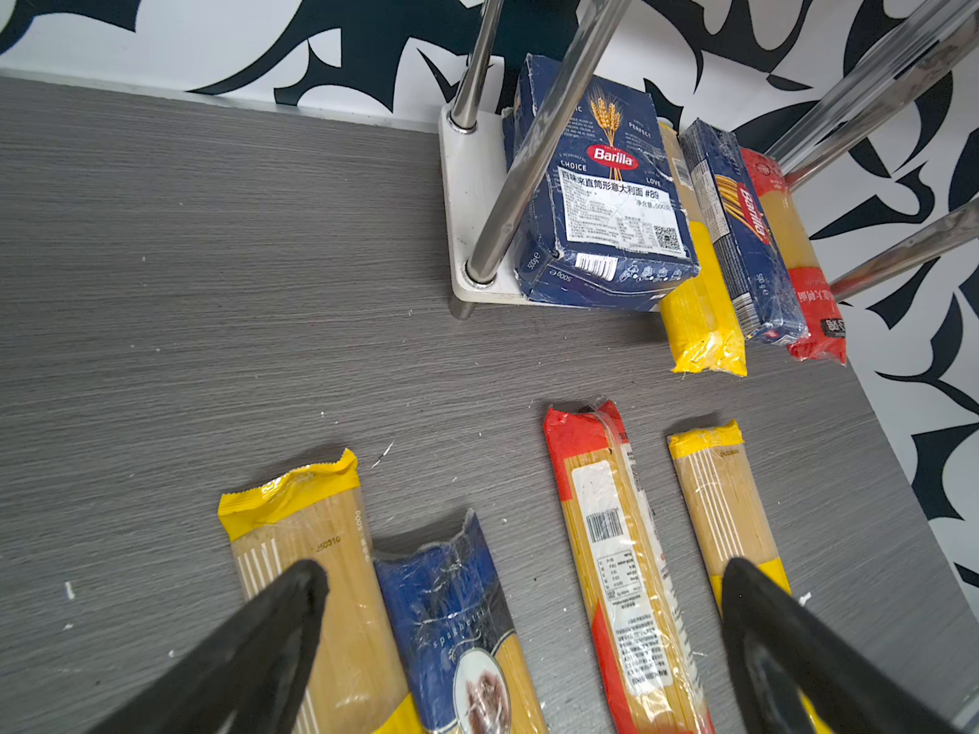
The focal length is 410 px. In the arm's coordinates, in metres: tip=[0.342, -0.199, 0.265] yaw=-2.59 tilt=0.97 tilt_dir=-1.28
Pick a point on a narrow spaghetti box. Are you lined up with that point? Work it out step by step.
Narrow spaghetti box: at (757, 279)
Spot straight below the gripper: (397, 576)
Gap right in the image ≈ 0.325 m
Gap up in the image ≈ 0.253 m
Image right, in the arm's axes = (cos(yaw), sin(yaw)) = (cos(-2.59), sin(-2.59)) = (-0.852, -0.524)
Image up, in the arm's axes = (-sin(yaw), cos(yaw)) = (0.524, -0.852)
Move = gap right × image right + gap up × image up = 0.325 × (-0.852, -0.524) + 0.253 × (0.524, -0.852) = (-0.144, -0.386) m
New position = tip + move = (0.342, -0.199) + (-0.144, -0.386) = (0.198, -0.585) m
Length of the move = √((-0.144)² + (-0.386)²) = 0.412 m
Lined up (within 0.02 m)? 0.412 ≥ 0.02, so no
